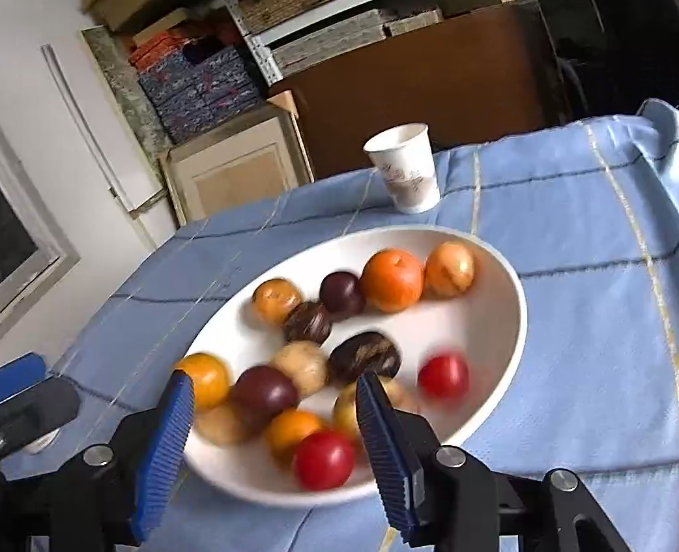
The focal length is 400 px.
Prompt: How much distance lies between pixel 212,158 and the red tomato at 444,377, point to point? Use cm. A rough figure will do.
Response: 140

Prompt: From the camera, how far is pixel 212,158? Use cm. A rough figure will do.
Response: 141

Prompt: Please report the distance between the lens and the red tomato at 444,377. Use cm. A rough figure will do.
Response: 21

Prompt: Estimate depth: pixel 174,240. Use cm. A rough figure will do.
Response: 67

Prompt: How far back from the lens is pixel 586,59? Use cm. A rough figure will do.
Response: 80

